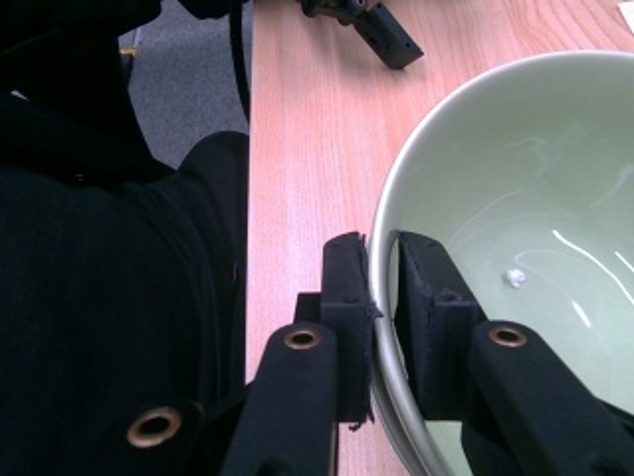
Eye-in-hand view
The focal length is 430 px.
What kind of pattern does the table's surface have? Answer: It has a fine, streaky wood grain.
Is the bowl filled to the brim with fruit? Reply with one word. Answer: No
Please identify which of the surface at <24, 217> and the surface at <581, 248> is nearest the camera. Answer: The surface at <581, 248>.
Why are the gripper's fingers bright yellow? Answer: They're actually black.
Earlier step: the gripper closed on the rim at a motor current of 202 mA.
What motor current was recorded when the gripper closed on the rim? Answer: 202 mA
